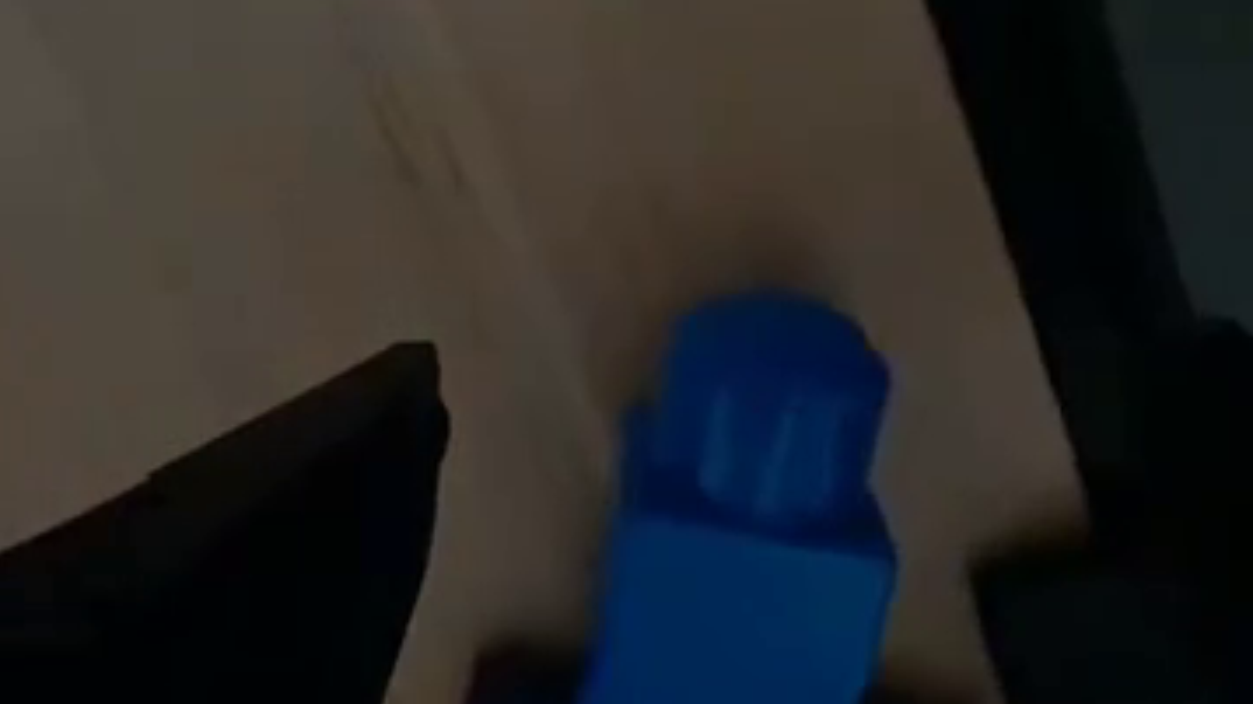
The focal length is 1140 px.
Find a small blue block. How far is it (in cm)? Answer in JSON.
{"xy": [754, 565], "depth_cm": 12.6}
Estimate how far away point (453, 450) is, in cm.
15.3
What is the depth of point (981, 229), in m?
0.148
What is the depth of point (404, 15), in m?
0.141
